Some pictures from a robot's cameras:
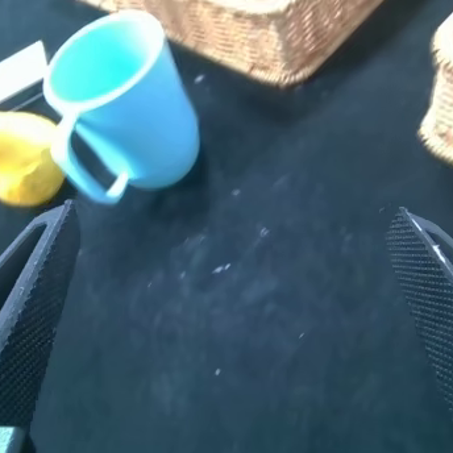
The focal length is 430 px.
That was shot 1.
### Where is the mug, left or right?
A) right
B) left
B

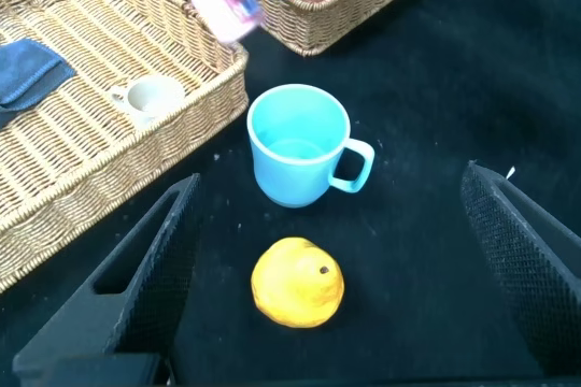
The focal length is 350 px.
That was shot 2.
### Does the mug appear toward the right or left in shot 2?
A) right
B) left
B

